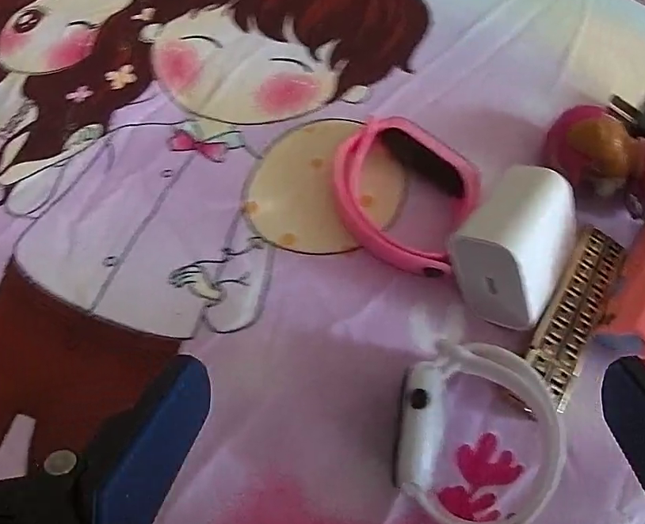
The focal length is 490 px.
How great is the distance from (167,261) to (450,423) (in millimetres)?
113

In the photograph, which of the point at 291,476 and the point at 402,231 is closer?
the point at 291,476

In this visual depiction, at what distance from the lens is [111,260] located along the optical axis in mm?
169

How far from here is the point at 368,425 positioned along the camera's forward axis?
0.493 feet

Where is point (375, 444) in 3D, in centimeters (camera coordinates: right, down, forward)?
(1.5, 5.8, 14.7)

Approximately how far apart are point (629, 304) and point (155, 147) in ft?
0.629

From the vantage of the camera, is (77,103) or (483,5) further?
(483,5)

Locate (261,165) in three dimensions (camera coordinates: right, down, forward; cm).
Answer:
(-2.5, -3.8, 19.1)

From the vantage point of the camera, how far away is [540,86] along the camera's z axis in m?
0.215

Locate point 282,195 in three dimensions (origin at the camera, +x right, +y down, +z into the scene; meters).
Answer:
(-0.016, -0.025, 0.186)

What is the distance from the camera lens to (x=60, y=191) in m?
0.179

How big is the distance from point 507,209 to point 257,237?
8.9 cm

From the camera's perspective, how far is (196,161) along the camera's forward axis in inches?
7.51

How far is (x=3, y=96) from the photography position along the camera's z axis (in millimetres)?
196

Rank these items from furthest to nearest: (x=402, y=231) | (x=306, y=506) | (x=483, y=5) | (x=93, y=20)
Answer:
1. (x=483, y=5)
2. (x=93, y=20)
3. (x=402, y=231)
4. (x=306, y=506)

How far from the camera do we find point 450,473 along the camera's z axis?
144 millimetres

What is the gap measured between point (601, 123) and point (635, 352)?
90 millimetres

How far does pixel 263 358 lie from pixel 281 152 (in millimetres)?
84

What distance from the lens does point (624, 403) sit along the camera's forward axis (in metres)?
0.094

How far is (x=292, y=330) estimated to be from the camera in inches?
6.42

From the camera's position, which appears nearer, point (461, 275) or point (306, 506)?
point (306, 506)

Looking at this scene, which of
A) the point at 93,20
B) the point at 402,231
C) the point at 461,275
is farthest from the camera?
the point at 93,20

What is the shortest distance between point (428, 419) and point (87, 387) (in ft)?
0.364
